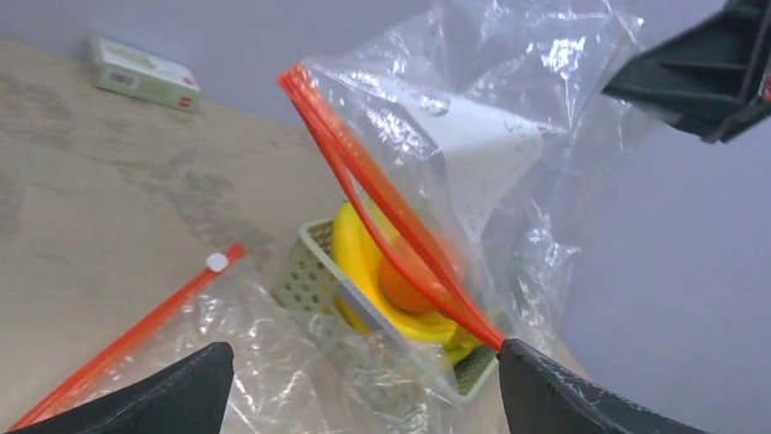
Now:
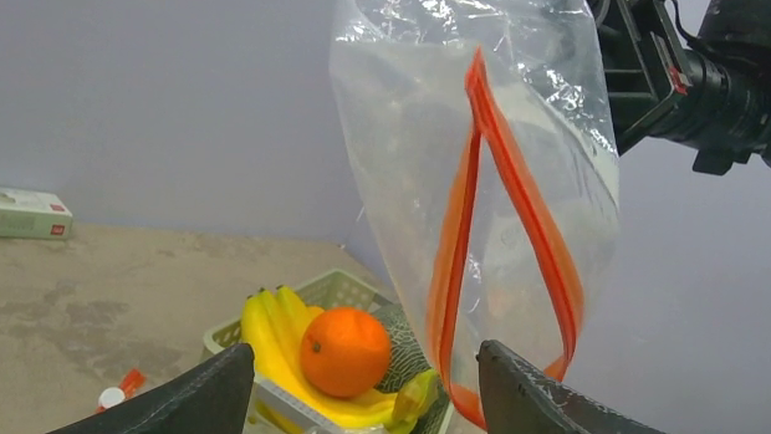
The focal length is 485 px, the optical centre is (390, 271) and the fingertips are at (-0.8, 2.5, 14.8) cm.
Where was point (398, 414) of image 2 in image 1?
[456, 340]
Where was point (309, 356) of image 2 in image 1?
[387, 268]
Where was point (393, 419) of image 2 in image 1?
[451, 342]
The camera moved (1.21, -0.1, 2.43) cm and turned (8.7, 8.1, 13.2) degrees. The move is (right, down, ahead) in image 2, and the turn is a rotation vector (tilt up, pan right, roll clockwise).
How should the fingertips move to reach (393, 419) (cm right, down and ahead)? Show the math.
In image 1: (451, 342)
Lens distortion: small
Without the rotation = (451, 342) rotated by (-8.7, -8.1, -13.2) degrees = (407, 409)
Shift in x = 407 − 393 = 14 px
Pixels from centre = 407 − 390 = 17 px
Depth = (focal length × move right − pixels from centre × move ahead) ÷ shift = (485 × 1.21 − 17 × 2.43) ÷ 14 = (586.85 − 41.31) ÷ 14 = 545.54 ÷ 14 = 39.0 cm
Right of the camera = (x − centre x) × depth ÷ focal length = (393 − 390) × 39.0 ÷ 485 = 0.2 cm
Down from the camera = (y − centre y) × depth ÷ focal length = (419 − 271) × 39.0 ÷ 485 = 11.9 cm
From the fingertips = (right, down, depth) − fingertips = (0.2, 11.9, 39.0) − (-0.8, 2.5, 14.8) = (1.0, 9.4, 24.2) cm
Between the fingers? no
